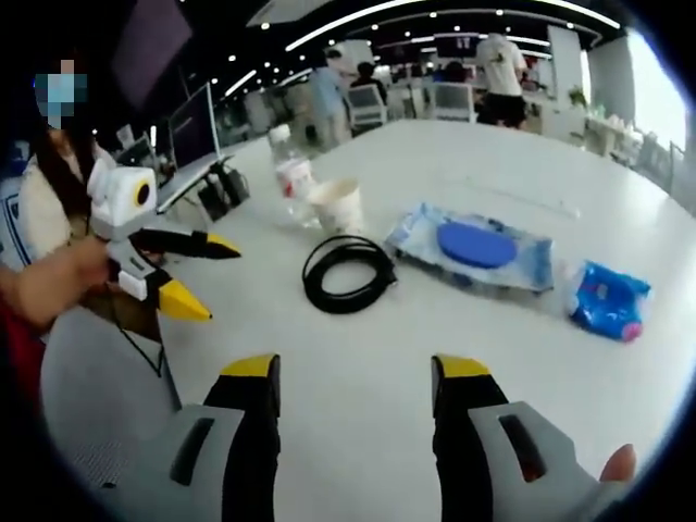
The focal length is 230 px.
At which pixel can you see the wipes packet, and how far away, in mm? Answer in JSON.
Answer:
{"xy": [474, 249], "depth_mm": 247}

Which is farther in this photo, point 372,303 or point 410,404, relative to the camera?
point 372,303

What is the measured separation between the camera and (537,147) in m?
0.492

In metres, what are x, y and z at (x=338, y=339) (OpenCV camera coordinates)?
(-0.014, 0.084, 0.222)

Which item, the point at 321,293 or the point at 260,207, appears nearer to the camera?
the point at 321,293

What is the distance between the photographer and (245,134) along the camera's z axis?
13.562ft

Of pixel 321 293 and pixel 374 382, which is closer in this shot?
pixel 374 382

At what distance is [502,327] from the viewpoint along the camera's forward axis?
182mm

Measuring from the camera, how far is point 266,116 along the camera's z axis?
4.123 metres

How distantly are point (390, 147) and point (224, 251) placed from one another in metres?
0.581

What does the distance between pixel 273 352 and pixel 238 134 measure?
209.34 inches

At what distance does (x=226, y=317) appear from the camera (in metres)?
0.277

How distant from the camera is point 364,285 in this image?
0.267 metres

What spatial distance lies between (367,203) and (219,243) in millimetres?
261

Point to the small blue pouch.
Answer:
(609,300)

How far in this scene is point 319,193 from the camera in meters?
0.317

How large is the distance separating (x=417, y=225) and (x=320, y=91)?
3042 millimetres

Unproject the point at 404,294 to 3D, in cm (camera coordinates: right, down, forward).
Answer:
(5.5, 4.1, 24.5)

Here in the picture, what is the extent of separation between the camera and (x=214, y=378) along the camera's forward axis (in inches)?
8.07
